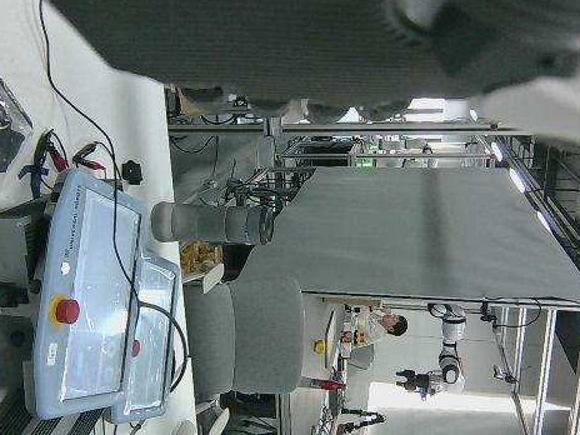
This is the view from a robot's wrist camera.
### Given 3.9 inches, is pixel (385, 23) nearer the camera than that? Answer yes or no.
yes

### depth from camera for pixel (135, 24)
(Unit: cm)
8.5 centimetres

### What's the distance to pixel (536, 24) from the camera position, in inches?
2.8 inches

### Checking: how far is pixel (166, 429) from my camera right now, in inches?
46.3 inches

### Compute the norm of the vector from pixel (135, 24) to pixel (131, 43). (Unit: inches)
0.2 inches

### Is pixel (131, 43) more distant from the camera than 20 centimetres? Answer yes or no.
no

